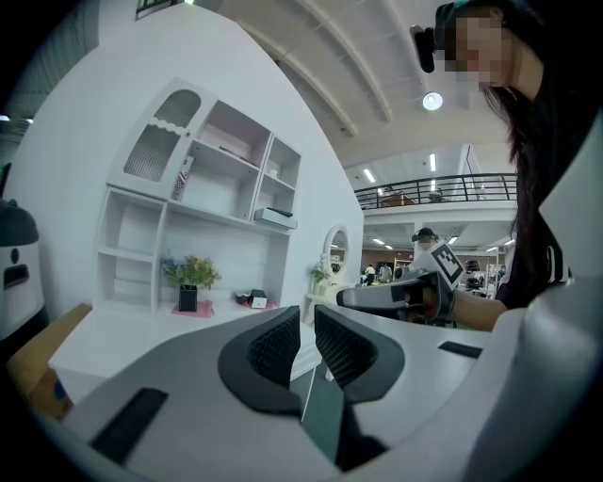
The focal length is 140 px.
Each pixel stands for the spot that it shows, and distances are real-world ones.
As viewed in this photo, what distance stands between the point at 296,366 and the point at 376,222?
4312mm

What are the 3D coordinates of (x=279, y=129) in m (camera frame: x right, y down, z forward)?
(-0.230, -1.043, 1.149)

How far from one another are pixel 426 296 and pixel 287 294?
119.5cm

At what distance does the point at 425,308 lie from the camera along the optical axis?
0.142 metres

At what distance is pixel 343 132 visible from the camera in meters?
4.549

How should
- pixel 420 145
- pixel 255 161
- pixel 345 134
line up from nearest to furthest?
pixel 255 161 → pixel 420 145 → pixel 345 134

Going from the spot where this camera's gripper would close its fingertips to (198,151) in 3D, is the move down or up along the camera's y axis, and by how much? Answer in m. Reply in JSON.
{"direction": "up", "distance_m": 0.512}

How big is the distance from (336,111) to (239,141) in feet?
16.078

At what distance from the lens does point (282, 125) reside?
1.175 meters

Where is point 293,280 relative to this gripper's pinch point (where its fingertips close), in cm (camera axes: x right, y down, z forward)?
(-10.0, 32.8, 116.2)

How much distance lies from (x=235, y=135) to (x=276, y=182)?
492mm

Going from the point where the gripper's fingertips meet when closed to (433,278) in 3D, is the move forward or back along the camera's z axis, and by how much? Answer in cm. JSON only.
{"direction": "forward", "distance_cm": 3.1}

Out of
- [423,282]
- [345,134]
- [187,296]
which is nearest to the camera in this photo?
[423,282]

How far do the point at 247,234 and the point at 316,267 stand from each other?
69.8cm

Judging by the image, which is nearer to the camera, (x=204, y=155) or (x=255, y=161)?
(x=204, y=155)

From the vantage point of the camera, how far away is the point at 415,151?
3570 millimetres

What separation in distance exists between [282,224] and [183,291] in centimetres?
62.1

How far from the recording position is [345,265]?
1.934 meters

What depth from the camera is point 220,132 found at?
2.538 ft

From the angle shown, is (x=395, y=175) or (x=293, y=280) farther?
(x=395, y=175)

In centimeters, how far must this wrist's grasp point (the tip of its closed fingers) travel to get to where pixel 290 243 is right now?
84.0

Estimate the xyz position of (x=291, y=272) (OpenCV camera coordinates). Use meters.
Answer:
(-0.108, 0.306, 1.258)

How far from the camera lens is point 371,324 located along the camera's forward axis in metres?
0.074

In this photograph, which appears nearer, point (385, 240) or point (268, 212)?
point (268, 212)

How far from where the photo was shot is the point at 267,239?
1.083 meters

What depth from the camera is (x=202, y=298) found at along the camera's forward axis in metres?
0.714

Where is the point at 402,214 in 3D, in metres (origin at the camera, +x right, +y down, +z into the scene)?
(2.780, -0.689, 3.490)
